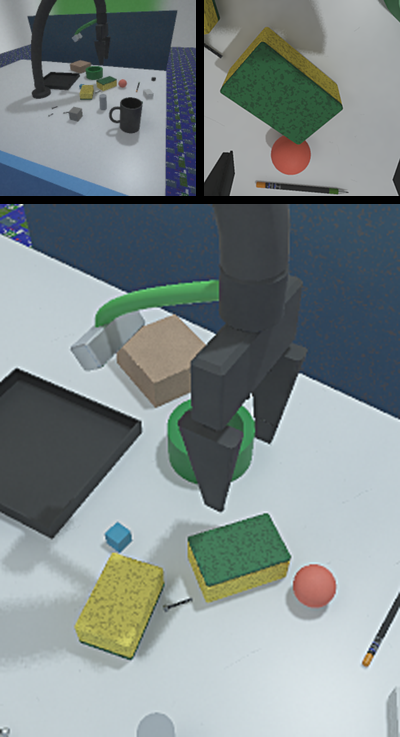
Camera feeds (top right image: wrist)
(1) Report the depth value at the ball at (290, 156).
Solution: 27.1 cm.
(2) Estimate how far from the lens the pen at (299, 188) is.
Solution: The depth is 34.6 cm.
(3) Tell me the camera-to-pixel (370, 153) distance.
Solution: Roughly 32.2 cm from the viewpoint.
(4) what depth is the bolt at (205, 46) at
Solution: That's 24.1 cm.
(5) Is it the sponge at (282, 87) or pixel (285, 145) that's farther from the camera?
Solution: The farther one is pixel (285, 145).
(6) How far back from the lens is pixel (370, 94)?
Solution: The camera is 27.8 cm from pixel (370, 94).
